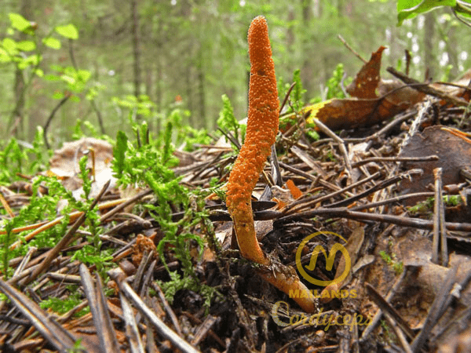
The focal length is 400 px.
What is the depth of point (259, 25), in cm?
5.7
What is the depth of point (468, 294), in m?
0.053
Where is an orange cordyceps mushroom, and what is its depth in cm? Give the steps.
Position in the image: (257, 159)
Endpoints: (254, 18), (266, 279)
Size in pixels = sqrt((266 - 254)**2 + (279 - 18)**2) = 261 px
Actual size ~ 3.9 cm
Distance = focal length * actual size / size in pixels = 400 * 3.9 / 261 = 6.0 cm
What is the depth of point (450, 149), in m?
0.072
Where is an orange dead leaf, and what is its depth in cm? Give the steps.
Position in the image: (366, 100)
Endpoints: (308, 121), (422, 93)
Size in pixels = sqrt((422 - 308)**2 + (121 - 93)**2) = 117 px
Actual size ~ 3.0 cm
Distance = focal length * actual size / size in pixels = 400 * 3.0 / 117 = 10.3 cm
